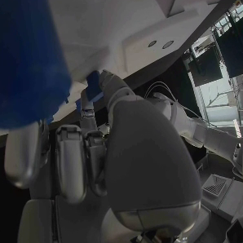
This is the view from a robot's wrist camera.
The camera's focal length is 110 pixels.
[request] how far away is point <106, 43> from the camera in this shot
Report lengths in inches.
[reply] Approximately 3.9 inches.
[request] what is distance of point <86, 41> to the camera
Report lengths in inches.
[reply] Approximately 3.2 inches.
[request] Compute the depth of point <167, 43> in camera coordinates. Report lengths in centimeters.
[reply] Approximately 15.9 centimeters.
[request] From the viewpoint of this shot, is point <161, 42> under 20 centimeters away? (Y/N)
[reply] Y.
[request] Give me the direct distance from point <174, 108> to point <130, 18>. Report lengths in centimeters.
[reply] Approximately 39.5 centimeters.
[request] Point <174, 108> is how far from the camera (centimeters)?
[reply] Approximately 41.5 centimeters.
